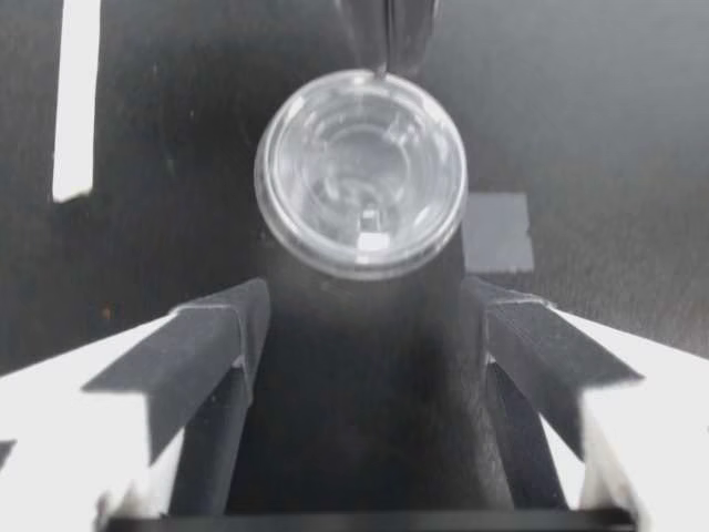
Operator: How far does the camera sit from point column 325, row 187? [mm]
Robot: ~178 mm
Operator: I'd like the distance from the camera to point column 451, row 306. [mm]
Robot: ~177 mm
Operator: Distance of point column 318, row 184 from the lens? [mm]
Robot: ~178 mm
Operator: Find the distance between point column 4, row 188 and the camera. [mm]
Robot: ~170 mm
